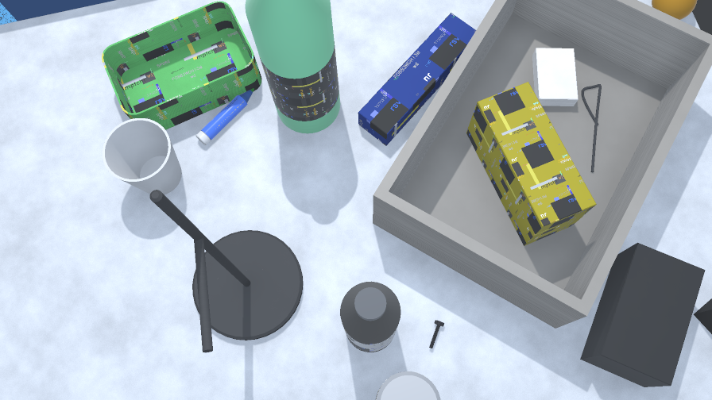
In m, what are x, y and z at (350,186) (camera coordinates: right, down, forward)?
(-0.007, -0.017, 0.847)

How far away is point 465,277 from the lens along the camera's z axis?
0.808 meters

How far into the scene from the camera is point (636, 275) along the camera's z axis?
28.76 inches

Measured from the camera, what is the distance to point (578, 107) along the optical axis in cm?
87.1

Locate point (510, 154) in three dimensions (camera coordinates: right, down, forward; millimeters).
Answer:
(181, -53, 751)

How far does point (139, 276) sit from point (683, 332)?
0.648 m

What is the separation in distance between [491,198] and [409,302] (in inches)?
6.85

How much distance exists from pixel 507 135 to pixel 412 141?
11.6cm

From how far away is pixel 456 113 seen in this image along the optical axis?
0.872 metres

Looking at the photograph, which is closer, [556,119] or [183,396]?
[183,396]

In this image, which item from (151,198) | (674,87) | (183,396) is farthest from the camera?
(674,87)

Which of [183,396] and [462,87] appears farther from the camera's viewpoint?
[462,87]

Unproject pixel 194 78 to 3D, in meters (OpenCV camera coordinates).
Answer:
(-0.225, -0.169, 0.896)

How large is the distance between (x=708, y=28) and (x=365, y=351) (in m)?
0.869

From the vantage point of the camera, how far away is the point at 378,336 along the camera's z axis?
2.112 feet

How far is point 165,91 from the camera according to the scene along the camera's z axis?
0.891 m

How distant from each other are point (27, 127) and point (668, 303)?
84.6 cm

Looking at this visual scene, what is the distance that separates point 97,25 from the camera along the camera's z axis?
929mm

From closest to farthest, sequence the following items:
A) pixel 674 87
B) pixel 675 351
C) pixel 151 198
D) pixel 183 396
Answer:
1. pixel 151 198
2. pixel 675 351
3. pixel 183 396
4. pixel 674 87

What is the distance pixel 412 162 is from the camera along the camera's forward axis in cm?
77.7

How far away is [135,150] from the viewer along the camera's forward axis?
828 millimetres

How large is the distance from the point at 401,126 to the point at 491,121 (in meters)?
0.139
